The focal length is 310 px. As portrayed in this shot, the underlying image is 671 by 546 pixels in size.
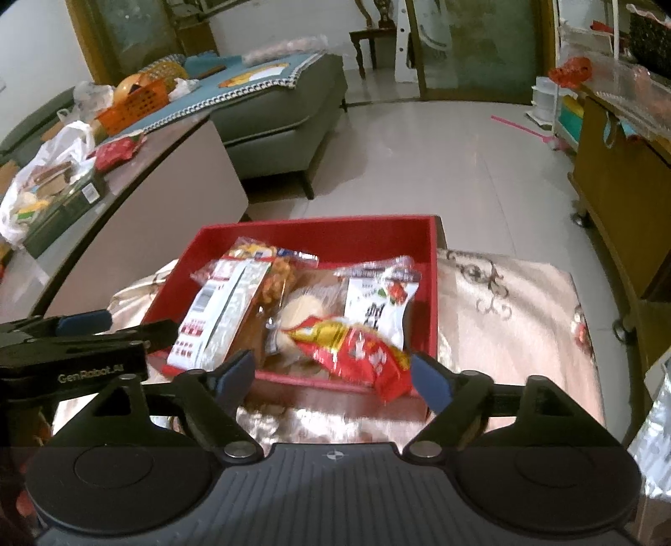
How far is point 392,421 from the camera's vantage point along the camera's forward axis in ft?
0.783

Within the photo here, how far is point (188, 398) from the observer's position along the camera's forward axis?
2.96 inches

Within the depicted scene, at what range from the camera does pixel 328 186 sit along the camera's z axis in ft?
3.306

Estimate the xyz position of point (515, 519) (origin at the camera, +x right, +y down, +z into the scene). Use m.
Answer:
(0.029, 0.037, 0.033)

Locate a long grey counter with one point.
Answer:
(167, 168)

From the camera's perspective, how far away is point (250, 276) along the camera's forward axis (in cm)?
27.2

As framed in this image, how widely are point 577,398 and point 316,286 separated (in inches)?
10.60

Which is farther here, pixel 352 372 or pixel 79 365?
pixel 352 372

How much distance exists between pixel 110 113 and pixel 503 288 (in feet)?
4.215

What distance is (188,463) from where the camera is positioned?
0.048 meters

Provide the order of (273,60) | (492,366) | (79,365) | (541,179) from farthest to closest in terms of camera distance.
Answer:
(273,60)
(541,179)
(492,366)
(79,365)

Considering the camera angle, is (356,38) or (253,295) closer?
(253,295)

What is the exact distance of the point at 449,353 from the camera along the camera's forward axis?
0.882 feet

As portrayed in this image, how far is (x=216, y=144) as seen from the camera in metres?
0.657

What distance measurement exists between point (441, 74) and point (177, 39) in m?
1.629

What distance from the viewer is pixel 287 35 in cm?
220.9

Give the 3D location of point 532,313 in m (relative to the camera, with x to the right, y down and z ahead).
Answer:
(0.200, 0.029, 0.271)

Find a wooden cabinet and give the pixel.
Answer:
(620, 177)

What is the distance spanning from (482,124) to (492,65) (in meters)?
0.487
